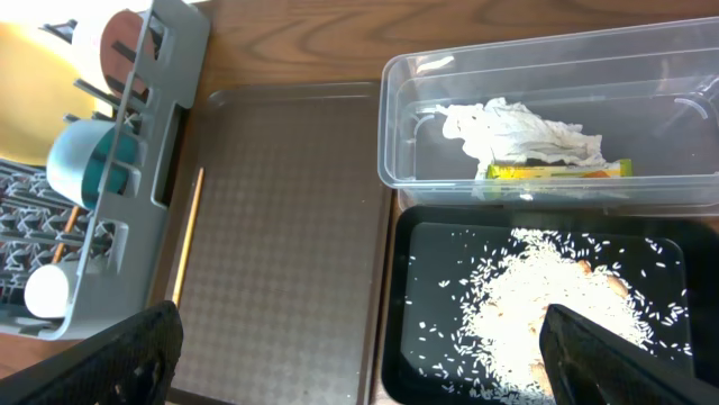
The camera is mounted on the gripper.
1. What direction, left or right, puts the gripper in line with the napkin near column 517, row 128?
right
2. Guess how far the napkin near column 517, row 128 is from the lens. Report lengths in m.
~0.374m
